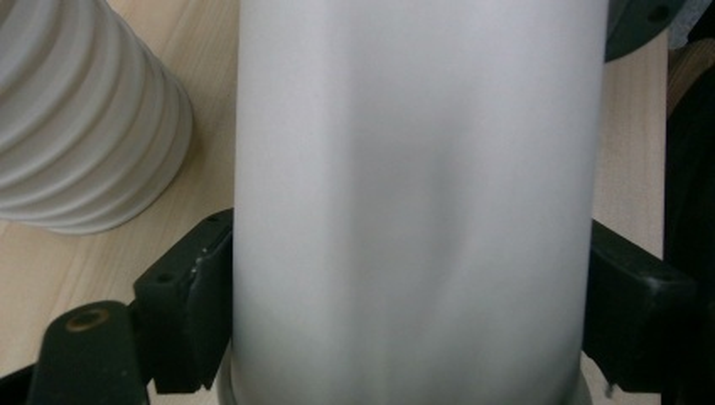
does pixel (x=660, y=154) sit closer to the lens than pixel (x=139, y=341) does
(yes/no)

no

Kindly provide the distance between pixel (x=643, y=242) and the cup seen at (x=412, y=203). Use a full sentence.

As the crow flies, pixel (x=643, y=242) to the cup seen at (x=412, y=203) is 13.6 cm.

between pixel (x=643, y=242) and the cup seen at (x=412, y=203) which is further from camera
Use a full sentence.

Seen from the camera, of pixel (x=643, y=242) and the cup seen at (x=412, y=203) the further one is pixel (x=643, y=242).

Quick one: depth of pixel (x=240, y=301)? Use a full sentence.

Seen from the camera, pixel (x=240, y=301) lies at a depth of 6.8 cm.

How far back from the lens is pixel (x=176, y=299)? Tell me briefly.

Pixel (x=176, y=299) lies at roughly 6.2 cm from the camera.

